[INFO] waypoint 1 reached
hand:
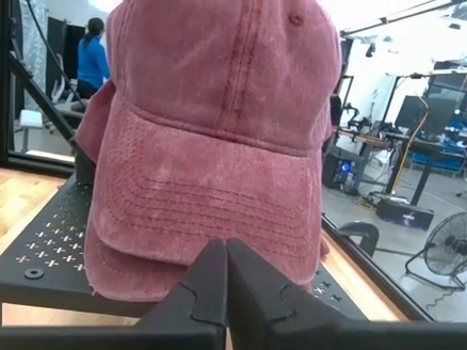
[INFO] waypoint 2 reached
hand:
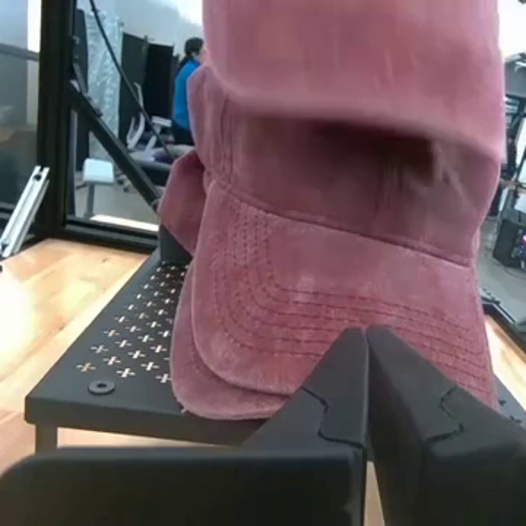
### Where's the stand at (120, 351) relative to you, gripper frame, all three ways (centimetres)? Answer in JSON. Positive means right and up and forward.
{"right_cm": -9.9, "up_cm": -5.3, "forward_cm": 8.7}

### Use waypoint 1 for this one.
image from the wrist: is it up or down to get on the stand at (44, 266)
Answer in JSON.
{"result": "down"}

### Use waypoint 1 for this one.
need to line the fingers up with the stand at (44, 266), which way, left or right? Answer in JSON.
{"result": "left"}

